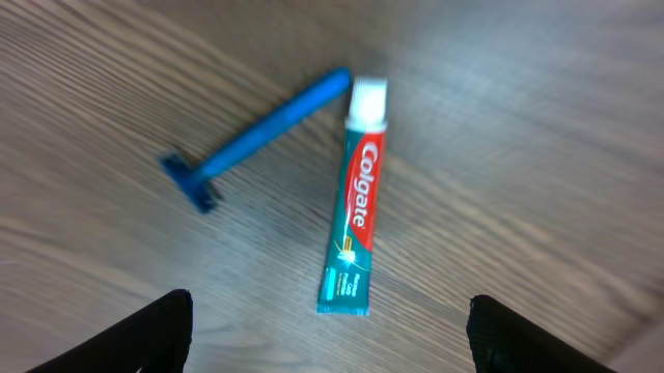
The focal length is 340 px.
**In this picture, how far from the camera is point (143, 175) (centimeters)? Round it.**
20 cm.

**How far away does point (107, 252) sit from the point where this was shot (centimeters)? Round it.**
22 cm.

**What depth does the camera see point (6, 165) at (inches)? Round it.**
8 in.

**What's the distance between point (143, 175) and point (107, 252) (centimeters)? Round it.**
6 cm.

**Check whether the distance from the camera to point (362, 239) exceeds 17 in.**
No.

